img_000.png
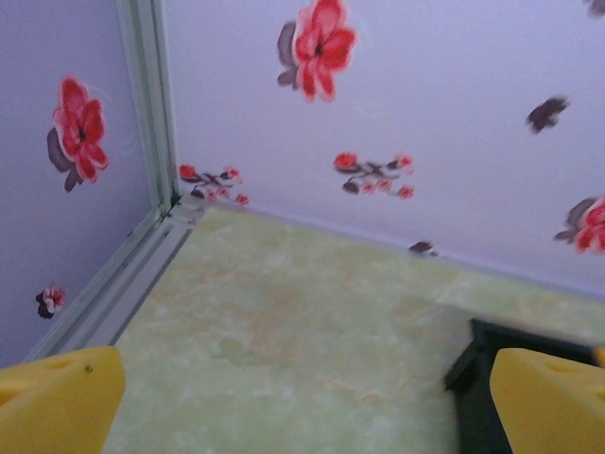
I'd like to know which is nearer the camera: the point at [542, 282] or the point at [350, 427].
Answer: point at [350, 427]
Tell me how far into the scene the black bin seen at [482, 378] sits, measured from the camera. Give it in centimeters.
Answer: 31.7
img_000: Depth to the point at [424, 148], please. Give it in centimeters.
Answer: 46.4
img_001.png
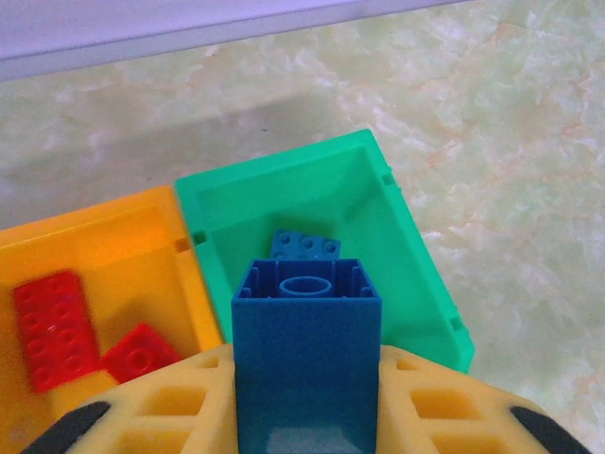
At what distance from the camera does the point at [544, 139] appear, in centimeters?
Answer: 34.8
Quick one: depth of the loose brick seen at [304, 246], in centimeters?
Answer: 25.6
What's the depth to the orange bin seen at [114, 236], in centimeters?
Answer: 20.9
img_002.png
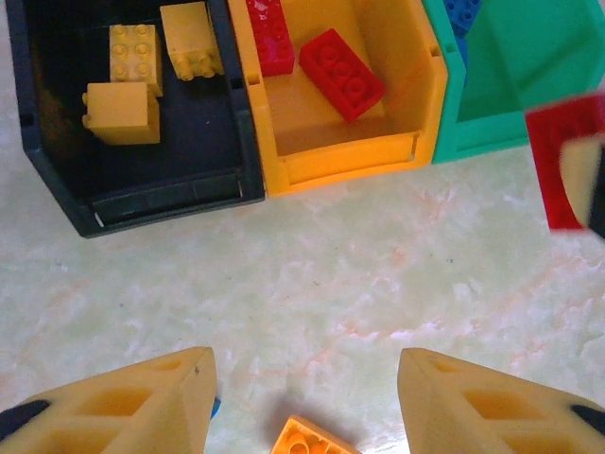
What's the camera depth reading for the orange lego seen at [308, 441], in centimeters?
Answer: 23.8
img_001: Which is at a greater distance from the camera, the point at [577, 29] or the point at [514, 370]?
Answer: point at [577, 29]
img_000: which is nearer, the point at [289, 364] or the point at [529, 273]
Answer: point at [289, 364]
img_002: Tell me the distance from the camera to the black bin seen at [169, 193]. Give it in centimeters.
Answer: 23.2
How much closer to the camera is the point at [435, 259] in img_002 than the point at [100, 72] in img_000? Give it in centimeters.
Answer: 11.0
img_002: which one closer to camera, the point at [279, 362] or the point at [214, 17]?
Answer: point at [214, 17]
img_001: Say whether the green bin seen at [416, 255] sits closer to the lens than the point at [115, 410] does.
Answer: Nope
